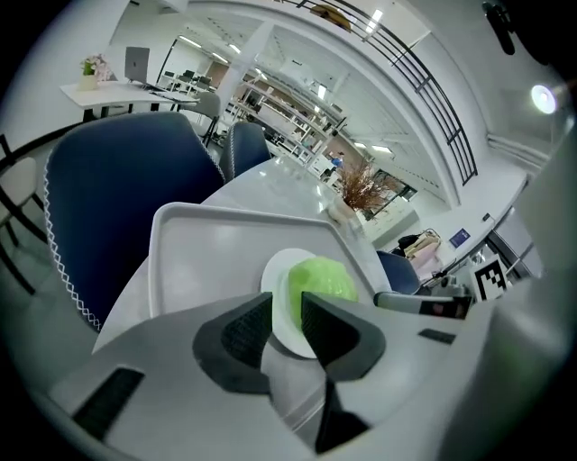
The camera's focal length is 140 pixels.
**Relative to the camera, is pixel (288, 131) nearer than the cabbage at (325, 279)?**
No

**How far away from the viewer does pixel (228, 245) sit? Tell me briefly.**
Approximately 172 millimetres.

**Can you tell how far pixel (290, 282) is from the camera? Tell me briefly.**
It's roughly 152 millimetres from the lens.

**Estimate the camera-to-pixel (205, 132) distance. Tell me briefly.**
I'd estimate 1110 millimetres.

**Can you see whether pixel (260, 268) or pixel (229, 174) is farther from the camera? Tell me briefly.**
Pixel (229, 174) is deeper.

